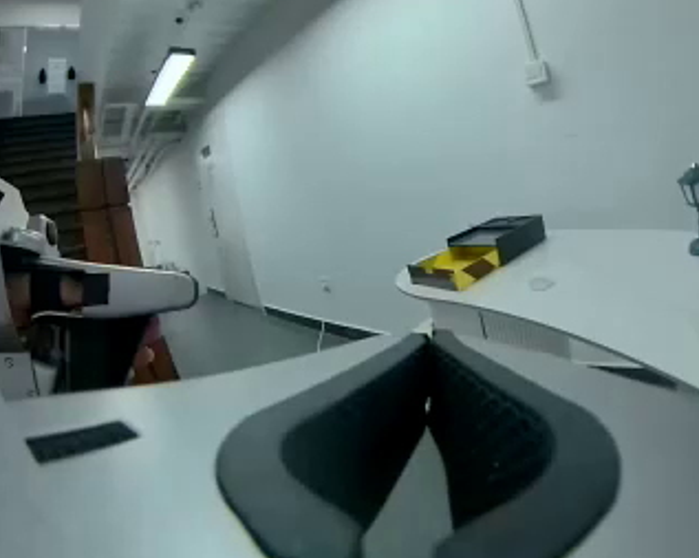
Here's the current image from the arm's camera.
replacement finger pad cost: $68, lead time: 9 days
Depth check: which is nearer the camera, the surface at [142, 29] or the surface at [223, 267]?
the surface at [142, 29]

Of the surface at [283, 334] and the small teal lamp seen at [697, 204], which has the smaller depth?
the small teal lamp seen at [697, 204]

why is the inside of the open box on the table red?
It's yellow, not red.

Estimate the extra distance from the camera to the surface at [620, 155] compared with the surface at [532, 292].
21 centimeters

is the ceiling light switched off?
No, the ceiling light is lit.

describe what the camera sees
A dark gripper hovers over a white table in a white-walled room, with a black and yellow box on a tabletop to the right and a white robot arm on the left.

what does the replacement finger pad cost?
$68

